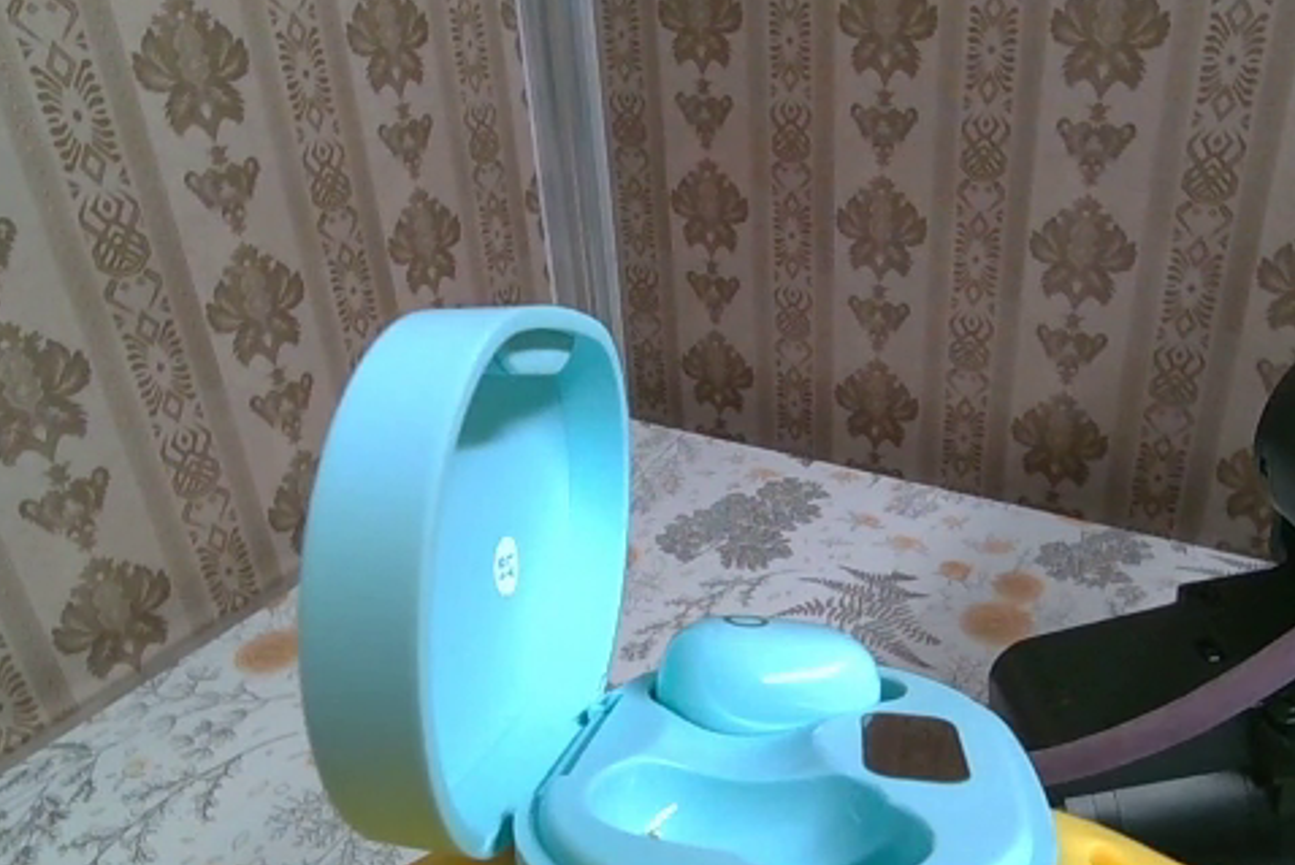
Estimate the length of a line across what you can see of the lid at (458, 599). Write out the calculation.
True size ≈ 3.8 cm
Endpoints: (431, 850), (491, 309)
Size in pixels = √((491 - 431)² + (850 - 309)²) = 544 px
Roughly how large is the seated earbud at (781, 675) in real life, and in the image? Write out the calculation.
True size ≈ 2.0 cm
Endpoints: (656, 675), (876, 675)
Size in pixels = 876 - 656 = 220 px
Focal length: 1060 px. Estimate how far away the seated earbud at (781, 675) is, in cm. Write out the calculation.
Depth = focal length · true size / size in pixels = 1060 · 2.0 / 220 = 9.6 cm
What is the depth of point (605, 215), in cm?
84.8
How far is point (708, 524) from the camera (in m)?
0.704
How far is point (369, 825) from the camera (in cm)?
7.3
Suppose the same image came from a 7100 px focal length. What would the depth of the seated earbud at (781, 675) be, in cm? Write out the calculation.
Depth = focal length · true size / size in pixels = 7100 · 2.0 / 220 = 64.5 cm
